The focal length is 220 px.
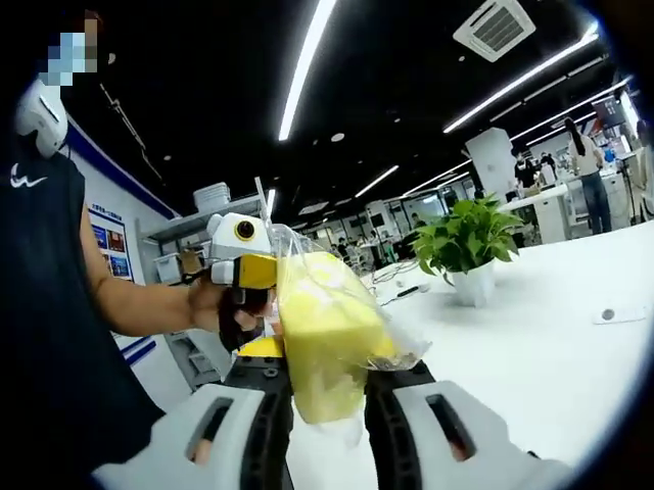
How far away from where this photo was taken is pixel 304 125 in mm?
2753

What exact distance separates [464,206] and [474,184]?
5384 millimetres

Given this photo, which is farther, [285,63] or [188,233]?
[188,233]

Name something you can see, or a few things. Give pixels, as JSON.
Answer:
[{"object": "clear plastic bag", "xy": [393, 347]}, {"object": "dark shirt", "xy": [46, 306]}, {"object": "yellow silicone block", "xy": [319, 332]}]

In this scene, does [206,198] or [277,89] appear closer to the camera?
[277,89]

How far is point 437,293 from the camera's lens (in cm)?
79.0

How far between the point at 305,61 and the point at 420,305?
205.8 cm

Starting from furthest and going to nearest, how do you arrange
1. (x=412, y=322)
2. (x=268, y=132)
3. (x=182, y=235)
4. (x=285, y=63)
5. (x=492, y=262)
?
(x=268, y=132) → (x=182, y=235) → (x=285, y=63) → (x=412, y=322) → (x=492, y=262)

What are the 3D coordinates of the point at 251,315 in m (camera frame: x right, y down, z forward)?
(-0.087, 0.085, 0.224)

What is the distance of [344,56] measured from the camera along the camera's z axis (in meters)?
1.628

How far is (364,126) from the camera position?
3.128 metres

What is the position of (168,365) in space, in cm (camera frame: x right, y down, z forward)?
(-170.3, 132.8, 151.8)

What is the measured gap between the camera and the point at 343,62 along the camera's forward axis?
172.4cm

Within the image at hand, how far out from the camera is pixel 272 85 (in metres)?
1.808

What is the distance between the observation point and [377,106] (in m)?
2.669

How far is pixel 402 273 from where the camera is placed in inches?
53.95

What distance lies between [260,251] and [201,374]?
8.983 ft

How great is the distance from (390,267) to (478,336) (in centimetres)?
128.2
